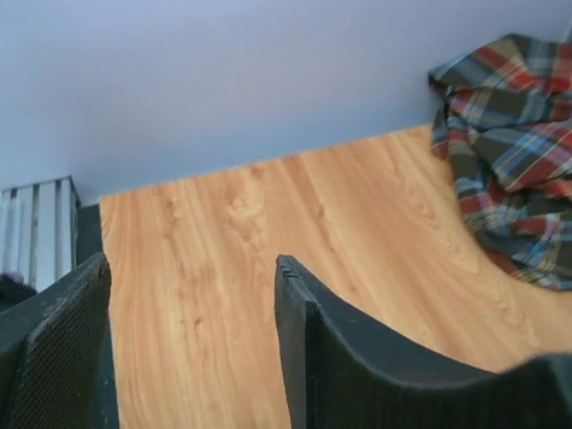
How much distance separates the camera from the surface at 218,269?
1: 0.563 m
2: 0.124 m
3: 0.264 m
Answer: 1
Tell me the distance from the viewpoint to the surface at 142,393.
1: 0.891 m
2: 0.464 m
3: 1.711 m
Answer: 2
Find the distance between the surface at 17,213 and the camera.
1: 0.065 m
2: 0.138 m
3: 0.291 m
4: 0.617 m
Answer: 4
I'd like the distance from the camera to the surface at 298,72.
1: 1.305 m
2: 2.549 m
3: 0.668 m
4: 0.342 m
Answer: 3
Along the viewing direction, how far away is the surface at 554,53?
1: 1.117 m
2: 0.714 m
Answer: 2
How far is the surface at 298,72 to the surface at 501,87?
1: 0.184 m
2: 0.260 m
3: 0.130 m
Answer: 2
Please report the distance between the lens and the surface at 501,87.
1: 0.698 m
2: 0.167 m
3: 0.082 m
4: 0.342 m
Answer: 1
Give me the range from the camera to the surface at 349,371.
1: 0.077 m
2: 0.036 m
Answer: 1
